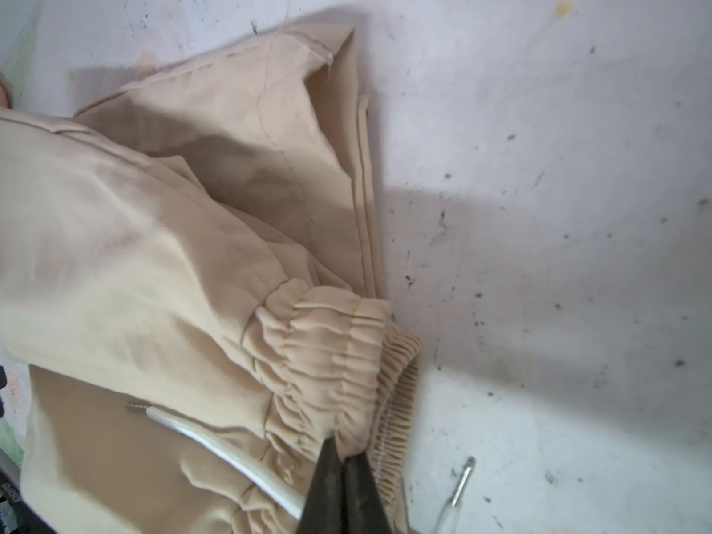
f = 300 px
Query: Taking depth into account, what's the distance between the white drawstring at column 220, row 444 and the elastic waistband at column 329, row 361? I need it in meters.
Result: ~0.074 meters
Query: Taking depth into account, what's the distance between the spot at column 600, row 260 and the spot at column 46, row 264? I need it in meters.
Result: ~0.226 meters
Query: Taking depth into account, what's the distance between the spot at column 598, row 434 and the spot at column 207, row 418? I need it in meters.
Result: ~0.146 meters
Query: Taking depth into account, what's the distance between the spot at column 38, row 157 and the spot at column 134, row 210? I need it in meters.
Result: ~0.068 meters
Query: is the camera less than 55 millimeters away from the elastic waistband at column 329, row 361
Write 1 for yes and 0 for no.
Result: 0
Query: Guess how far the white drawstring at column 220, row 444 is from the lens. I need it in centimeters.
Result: ~12.2 centimeters
